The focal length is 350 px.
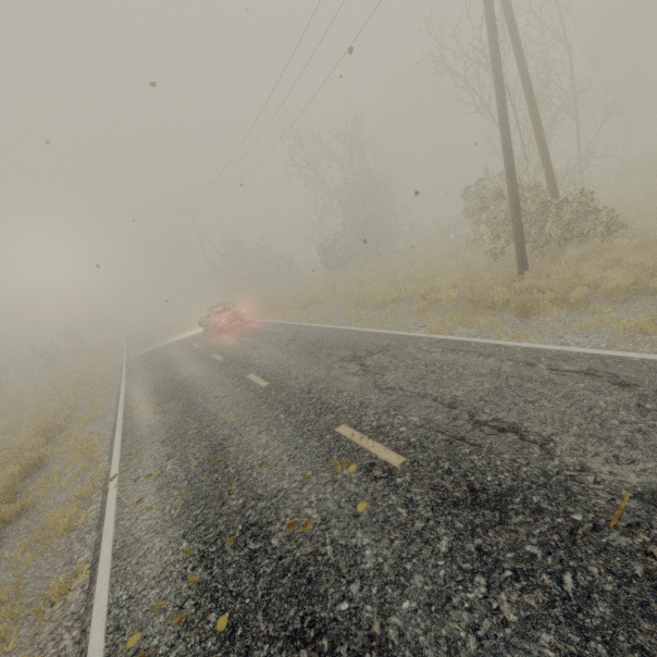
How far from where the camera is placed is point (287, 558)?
3644mm

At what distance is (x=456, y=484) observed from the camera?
377 cm

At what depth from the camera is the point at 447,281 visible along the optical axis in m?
12.6

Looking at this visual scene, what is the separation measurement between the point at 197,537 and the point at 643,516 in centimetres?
465

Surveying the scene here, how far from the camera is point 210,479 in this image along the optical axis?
5602mm

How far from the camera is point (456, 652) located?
7.96ft

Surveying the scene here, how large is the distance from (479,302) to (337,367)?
13.6ft

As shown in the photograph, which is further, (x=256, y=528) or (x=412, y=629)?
(x=256, y=528)

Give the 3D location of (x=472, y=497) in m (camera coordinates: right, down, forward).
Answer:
(1.45, 1.71, 3.54)

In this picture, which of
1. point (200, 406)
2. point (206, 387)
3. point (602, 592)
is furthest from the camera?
point (206, 387)

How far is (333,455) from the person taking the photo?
198 inches

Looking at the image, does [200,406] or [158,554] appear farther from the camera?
[200,406]

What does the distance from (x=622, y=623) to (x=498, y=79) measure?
1150cm

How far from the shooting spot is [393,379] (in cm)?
670

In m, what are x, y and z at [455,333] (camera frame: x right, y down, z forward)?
(3.04, 0.12, 8.40)

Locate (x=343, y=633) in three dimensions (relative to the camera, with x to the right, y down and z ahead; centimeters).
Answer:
(11, 242, 279)

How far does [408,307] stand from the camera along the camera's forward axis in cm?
1212

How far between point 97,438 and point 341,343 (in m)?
7.67

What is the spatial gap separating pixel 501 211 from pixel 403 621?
13141 millimetres

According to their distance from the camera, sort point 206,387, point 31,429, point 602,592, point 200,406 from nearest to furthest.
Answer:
point 602,592, point 200,406, point 206,387, point 31,429
